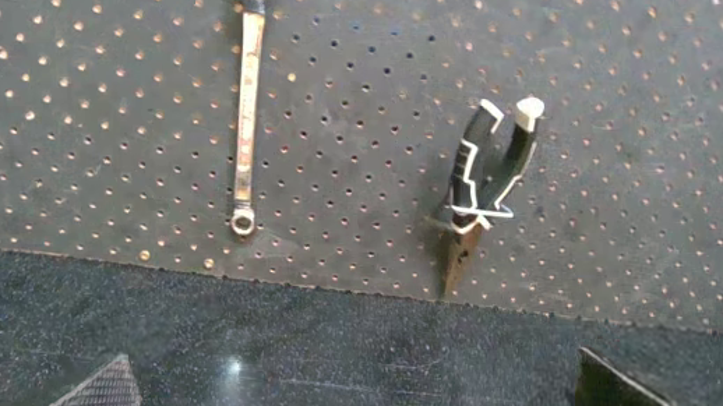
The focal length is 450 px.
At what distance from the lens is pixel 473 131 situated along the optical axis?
0.285m

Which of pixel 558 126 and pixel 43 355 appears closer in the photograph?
pixel 43 355

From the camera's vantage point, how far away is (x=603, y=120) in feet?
1.102

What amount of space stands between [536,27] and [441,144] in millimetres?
99

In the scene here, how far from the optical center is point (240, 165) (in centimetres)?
32.7

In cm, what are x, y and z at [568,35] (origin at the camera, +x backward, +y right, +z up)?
(-31.2, 13.9, 11.3)

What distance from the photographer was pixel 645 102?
33.2 cm

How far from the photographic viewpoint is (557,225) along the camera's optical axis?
36.7 cm

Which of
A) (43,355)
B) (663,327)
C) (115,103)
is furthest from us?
(663,327)

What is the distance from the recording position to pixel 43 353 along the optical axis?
0.274 metres

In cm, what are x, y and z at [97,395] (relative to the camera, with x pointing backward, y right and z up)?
(-8.4, -5.1, -3.7)

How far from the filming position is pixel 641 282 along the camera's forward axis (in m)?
0.394

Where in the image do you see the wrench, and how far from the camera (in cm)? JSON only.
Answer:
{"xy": [244, 99], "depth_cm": 31.2}

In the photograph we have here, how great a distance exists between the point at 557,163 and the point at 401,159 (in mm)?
118

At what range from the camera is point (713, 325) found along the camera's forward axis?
1.362 ft

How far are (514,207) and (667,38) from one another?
151mm

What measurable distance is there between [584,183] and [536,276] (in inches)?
3.41

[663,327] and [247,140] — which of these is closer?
[247,140]
